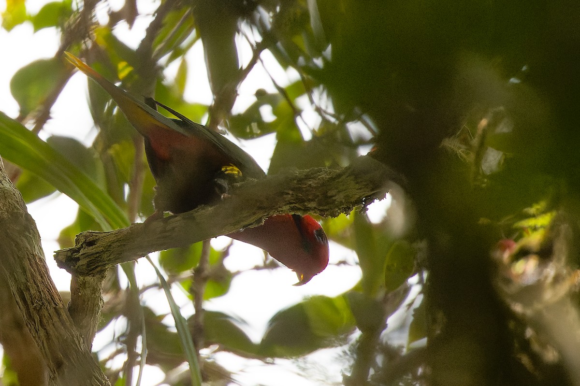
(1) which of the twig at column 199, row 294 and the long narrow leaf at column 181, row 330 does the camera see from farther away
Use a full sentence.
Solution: Of the twig at column 199, row 294 and the long narrow leaf at column 181, row 330, the more distant from the viewpoint is the twig.
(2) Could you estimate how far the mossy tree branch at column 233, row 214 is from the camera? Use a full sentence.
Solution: The mossy tree branch at column 233, row 214 has a depth from the camera of 393mm.
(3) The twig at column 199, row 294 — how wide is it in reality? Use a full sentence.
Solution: A grasp on the twig at column 199, row 294 requires a jaw opening of about 9mm.
